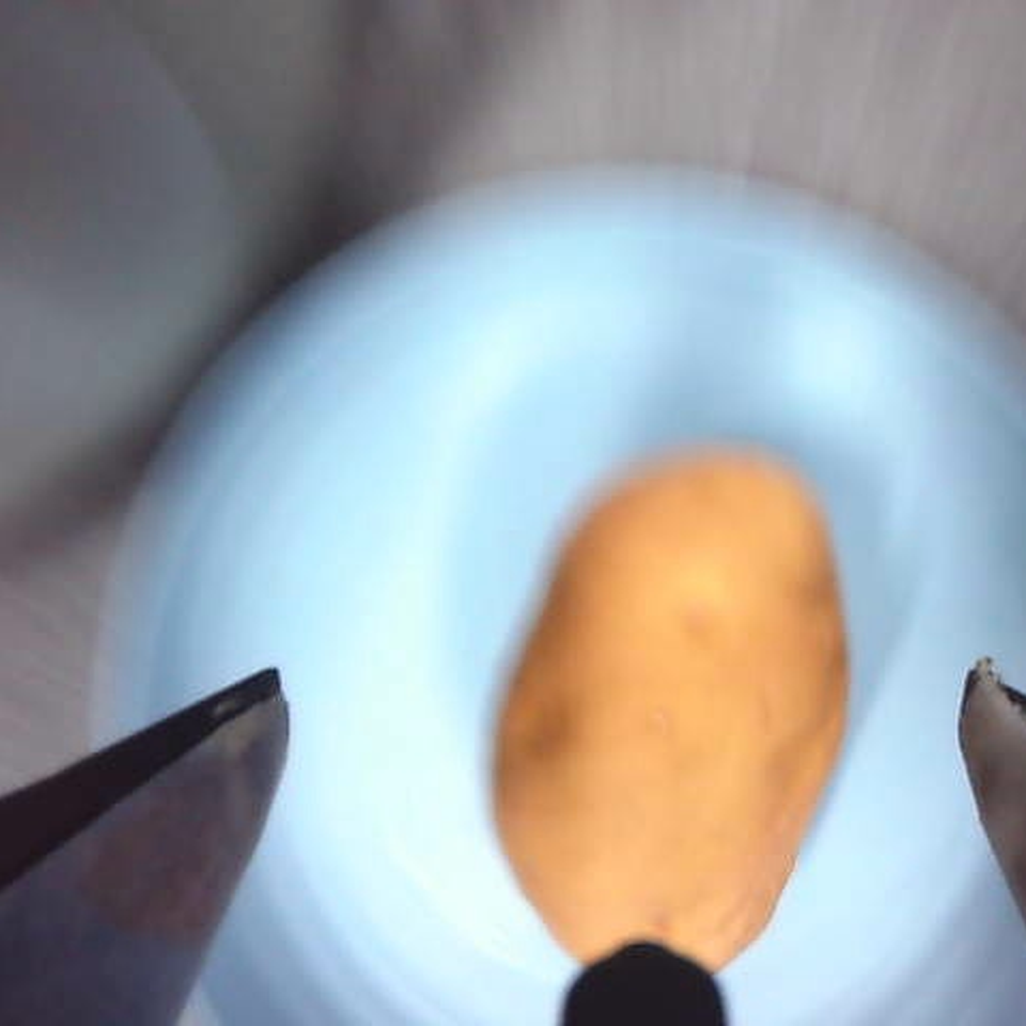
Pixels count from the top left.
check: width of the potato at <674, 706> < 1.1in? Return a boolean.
False
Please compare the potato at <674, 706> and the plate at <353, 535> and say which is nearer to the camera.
I'd say the potato.
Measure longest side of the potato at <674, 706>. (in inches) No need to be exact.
Estimated 4in.
